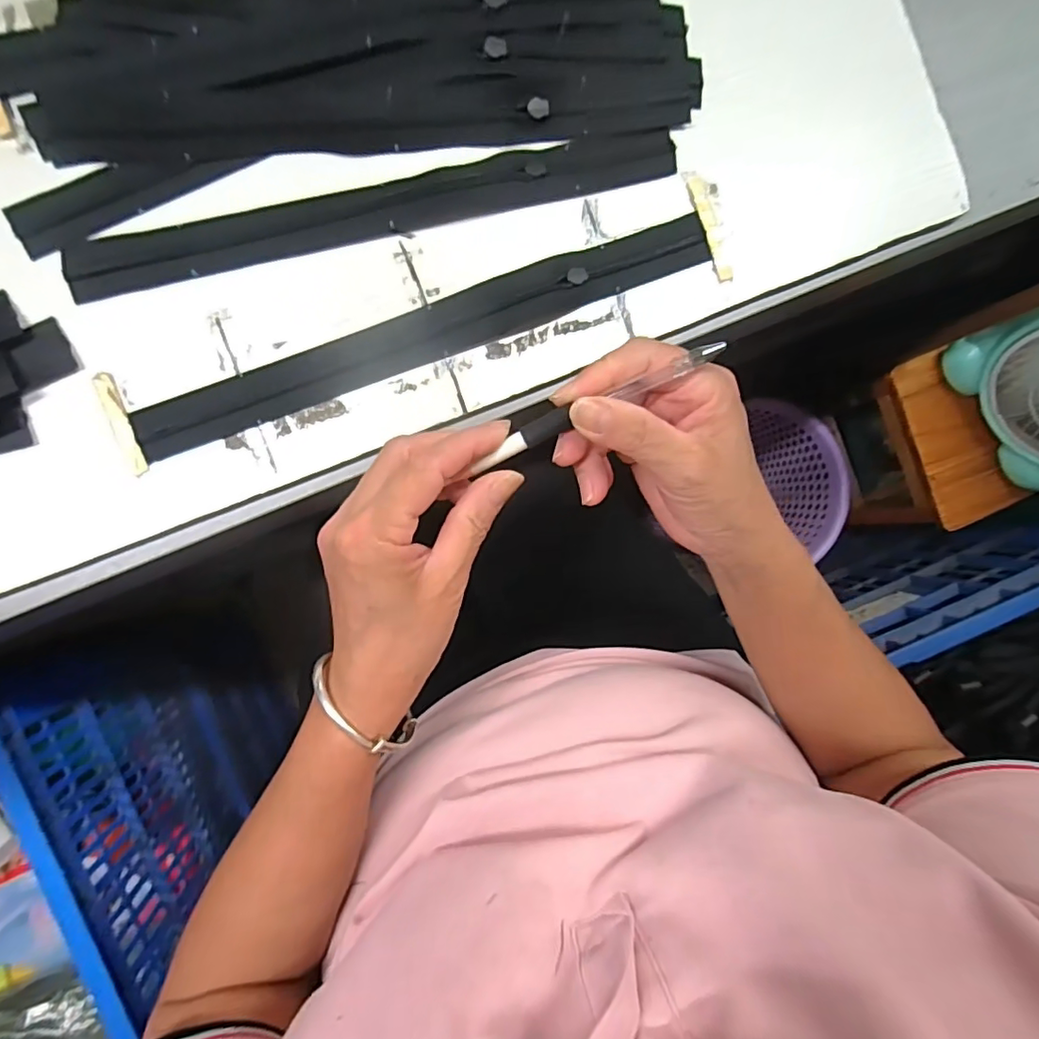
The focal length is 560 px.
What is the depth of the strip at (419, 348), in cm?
32.9
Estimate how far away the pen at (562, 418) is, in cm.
26.6
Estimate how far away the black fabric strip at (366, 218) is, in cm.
32.5
